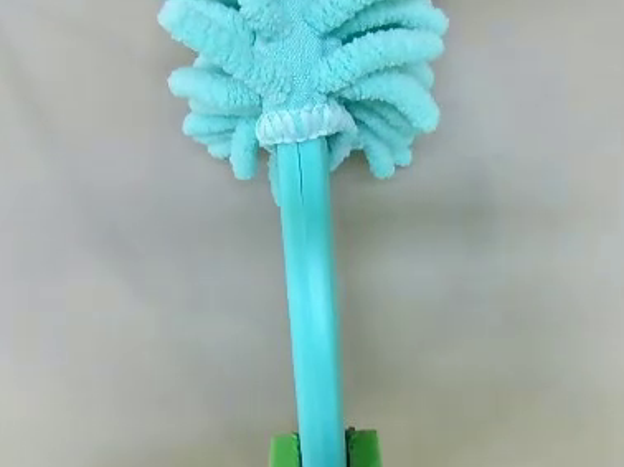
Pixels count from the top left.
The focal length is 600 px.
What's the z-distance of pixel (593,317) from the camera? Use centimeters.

It's 18.2 centimeters away.

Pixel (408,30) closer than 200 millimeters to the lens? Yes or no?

Yes.

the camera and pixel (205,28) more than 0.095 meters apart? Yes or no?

Yes.

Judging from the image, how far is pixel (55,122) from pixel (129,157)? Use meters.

approx 0.034 meters

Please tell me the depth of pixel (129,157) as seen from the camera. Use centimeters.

About 19.9 centimeters.

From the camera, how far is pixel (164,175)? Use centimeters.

The depth is 19.8 centimeters.

